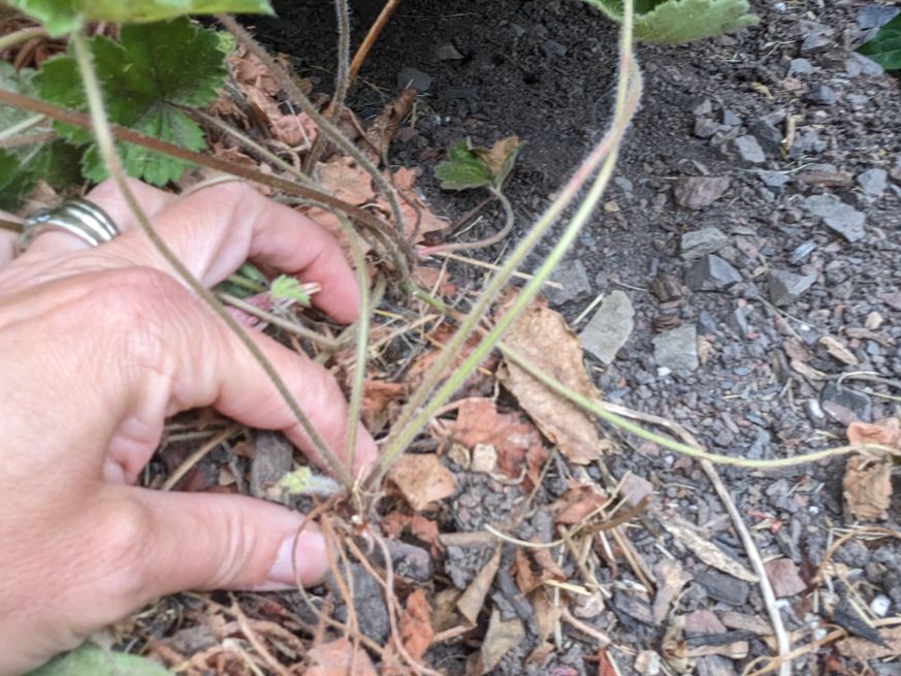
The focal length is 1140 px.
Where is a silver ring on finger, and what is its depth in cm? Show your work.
Position in the image: (70, 223)
Opposite edges: (24, 226), (113, 221)
Span in pixels = sqrt((113 - 24)^2 + (226 - 221)^2) = 89 px
Physical span ≈ 2.3 cm
Depth = focal length * physical span / span in pixels = 1140 * 2.3 / 89 = 29.5 cm
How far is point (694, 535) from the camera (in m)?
0.292
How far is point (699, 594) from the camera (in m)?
0.284
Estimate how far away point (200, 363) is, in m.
0.256
